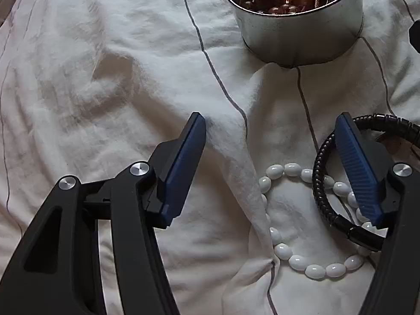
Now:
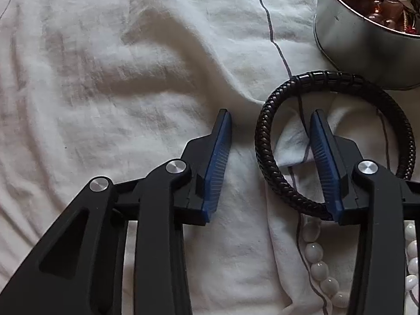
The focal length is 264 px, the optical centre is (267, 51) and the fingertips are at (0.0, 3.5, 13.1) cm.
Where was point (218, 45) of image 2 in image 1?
[156, 64]
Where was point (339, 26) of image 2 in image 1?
[248, 26]
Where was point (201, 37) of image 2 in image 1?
[141, 61]
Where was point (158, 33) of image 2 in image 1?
[114, 66]
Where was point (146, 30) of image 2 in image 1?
[106, 66]
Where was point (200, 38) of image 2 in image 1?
[141, 62]
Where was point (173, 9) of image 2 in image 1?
[121, 47]
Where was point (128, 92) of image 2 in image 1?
[102, 113]
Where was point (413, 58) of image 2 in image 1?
[320, 33]
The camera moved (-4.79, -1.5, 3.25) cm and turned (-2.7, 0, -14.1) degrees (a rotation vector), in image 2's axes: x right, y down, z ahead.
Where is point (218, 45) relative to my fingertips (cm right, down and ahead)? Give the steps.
Match in image 1: (156, 64)
Lens distortion: too large to triangulate
Depth by eye: about 13.4 cm
Right of the camera = (x - centre x) * depth / focal length = (218 - 267) * 13.4 / 264 = -2.5 cm
Down from the camera = (y - centre y) * depth / focal length = (45 - 51) * 13.4 / 264 = -0.3 cm
From the fingertips = (right, down, depth) - fingertips = (-2.5, -0.3, 13.4) - (0.0, 3.5, 13.1) = (-2.5, -3.8, 0.3) cm
Would closing now pinch that exact spot? no
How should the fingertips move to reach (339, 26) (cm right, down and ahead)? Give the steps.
Match in image 1: (248, 26)
Lens distortion: small
Corrected for the turn = (248, 26) rotated by (2.7, 0, 14.1) degrees = (256, 10)
Disparity in x = 256 - 339 = -83 px
Pixels from centre = 256 - 267 = -11 px
Depth = (focal length * move right - pixels from centre * move ahead) / disparity = (264 * (-4.79) - (-11) * 3.25) / (-83) = (-1264.56 - (-35.75)) / (-83) = -1228.81 / (-83) = 14.8 cm
Right of the camera = (x - centre x) * depth / focal length = (339 - 267) * 14.8 / 264 = 4.0 cm
Down from the camera = (y - centre y) * depth / focal length = (26 - 51) * 14.8 / 264 = -1.4 cm
From the fingertips = (right, down, depth) - fingertips = (4.0, -1.4, 14.8) - (0.0, 3.5, 13.1) = (4.0, -4.9, 1.7) cm
Would closing now pinch that exact spot? no
